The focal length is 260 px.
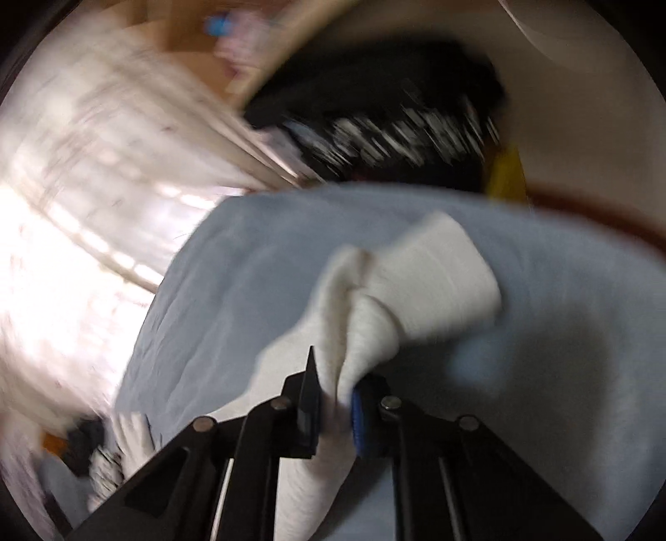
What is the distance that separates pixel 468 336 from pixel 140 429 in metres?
0.659

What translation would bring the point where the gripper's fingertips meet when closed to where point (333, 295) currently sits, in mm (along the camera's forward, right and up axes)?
(14, -2, 32)

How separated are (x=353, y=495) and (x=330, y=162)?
77.3cm

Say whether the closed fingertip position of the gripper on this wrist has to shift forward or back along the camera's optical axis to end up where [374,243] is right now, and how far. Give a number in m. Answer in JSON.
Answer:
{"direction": "forward", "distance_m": 0.122}

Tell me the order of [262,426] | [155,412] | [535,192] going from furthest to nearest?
[535,192]
[155,412]
[262,426]

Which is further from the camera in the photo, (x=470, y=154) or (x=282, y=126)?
(x=282, y=126)

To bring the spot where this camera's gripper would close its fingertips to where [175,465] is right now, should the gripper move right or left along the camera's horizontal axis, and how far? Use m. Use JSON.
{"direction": "left", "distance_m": 0.047}

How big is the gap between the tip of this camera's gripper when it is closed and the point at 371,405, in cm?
5.0

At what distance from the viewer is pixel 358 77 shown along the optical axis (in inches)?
15.90

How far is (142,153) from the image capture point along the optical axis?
2.342 ft

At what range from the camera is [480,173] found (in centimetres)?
54.8

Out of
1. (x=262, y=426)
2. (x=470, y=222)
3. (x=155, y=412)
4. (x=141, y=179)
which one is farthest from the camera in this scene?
(x=141, y=179)

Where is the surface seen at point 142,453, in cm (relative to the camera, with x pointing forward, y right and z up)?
(34.3, -40.7, -35.3)

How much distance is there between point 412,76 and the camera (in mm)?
345

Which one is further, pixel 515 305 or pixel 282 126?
pixel 282 126

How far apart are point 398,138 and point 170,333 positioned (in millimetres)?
723

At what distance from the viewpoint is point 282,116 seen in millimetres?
638

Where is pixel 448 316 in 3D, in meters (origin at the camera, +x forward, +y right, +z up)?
(0.127, 0.061, -0.015)

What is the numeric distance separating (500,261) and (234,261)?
1.446 feet

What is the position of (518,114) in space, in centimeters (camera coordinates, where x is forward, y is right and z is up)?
(44.3, 50.8, 47.7)

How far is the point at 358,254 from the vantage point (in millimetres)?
164

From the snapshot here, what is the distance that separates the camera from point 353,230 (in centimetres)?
28.1

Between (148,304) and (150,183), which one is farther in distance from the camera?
(148,304)

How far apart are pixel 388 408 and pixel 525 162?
901 mm

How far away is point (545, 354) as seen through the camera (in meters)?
0.110

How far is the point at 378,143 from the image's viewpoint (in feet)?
1.682

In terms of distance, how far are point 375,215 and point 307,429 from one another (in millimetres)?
243
